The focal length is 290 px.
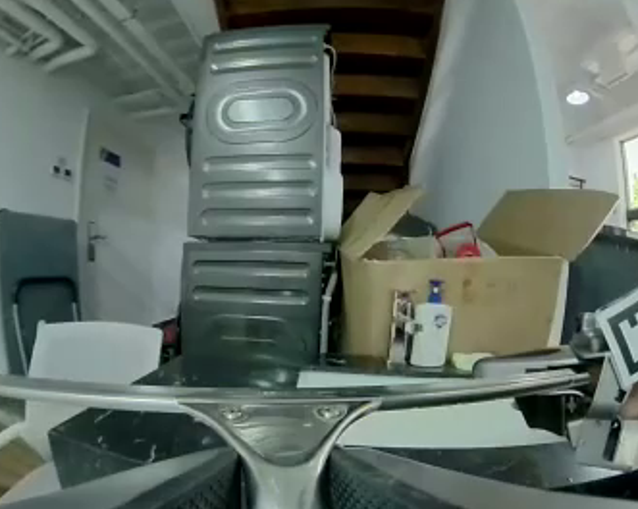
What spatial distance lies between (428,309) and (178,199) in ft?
10.536

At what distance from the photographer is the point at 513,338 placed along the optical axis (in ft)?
2.294

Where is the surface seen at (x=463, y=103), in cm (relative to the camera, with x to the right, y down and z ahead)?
(88.8, -94.3, 168.3)

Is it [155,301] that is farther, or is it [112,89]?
[155,301]

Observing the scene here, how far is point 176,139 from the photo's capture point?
10.429ft

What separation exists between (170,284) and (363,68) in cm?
295.8

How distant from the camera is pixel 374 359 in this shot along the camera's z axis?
68.4 centimetres

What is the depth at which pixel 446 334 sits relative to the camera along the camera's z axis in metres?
0.661

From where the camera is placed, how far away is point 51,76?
154.1cm

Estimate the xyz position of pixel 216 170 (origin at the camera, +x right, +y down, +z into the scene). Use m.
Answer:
(-0.356, -0.308, 1.001)

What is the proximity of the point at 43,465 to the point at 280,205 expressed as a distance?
1.222 m

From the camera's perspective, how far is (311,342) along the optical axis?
981mm

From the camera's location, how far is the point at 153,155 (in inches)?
122.51

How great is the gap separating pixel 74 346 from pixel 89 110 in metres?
2.388

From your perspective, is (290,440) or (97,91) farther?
(97,91)

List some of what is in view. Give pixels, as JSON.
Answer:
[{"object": "long blade", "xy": [263, 396]}]

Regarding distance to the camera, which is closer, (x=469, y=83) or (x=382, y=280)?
(x=382, y=280)

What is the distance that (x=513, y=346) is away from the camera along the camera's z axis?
0.701 m
